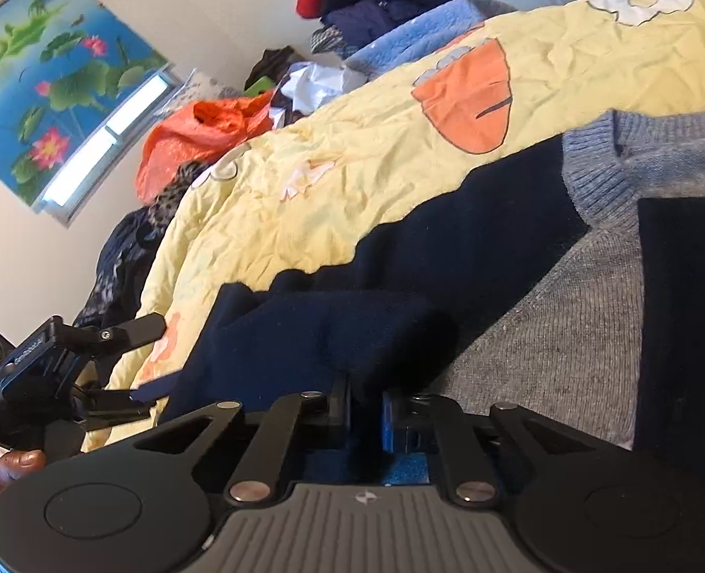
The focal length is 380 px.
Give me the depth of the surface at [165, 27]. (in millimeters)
Looks like 1824 millimeters.
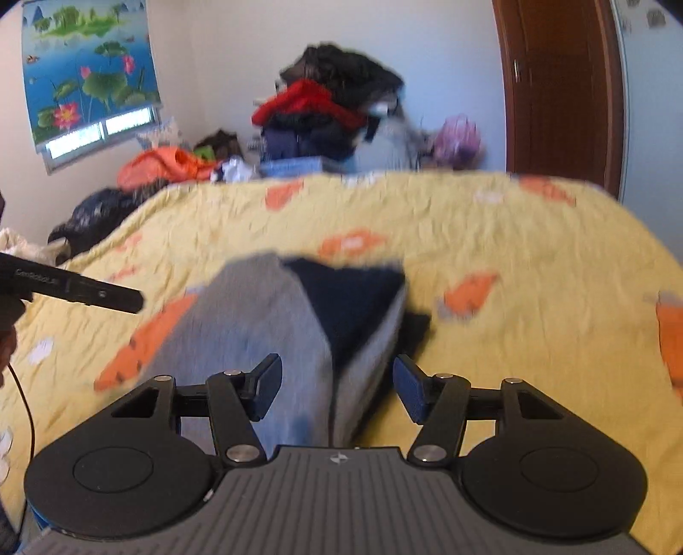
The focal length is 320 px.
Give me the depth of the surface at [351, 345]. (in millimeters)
Looks like 233 millimeters.
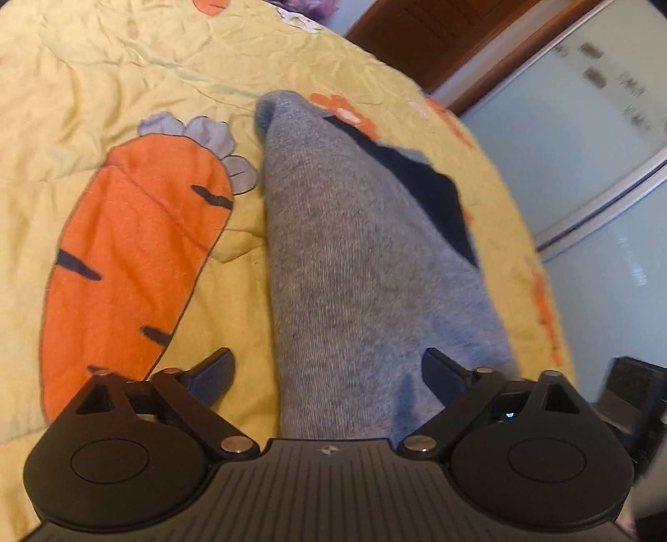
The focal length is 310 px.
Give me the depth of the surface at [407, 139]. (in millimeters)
Looks like 439 millimeters.
